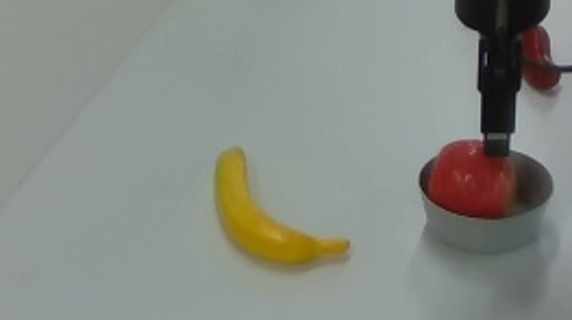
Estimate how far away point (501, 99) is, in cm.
104.5
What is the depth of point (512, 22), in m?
1.033
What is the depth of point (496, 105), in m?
1.049
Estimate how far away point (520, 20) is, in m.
1.033
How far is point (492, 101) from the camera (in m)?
1.048
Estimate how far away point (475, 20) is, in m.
1.044
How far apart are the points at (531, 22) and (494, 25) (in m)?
0.029
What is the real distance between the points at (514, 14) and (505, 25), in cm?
1.1
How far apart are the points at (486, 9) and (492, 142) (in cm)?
12.1
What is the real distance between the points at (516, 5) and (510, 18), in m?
0.013
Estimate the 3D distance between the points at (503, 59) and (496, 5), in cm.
4.6
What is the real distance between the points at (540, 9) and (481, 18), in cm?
4.6
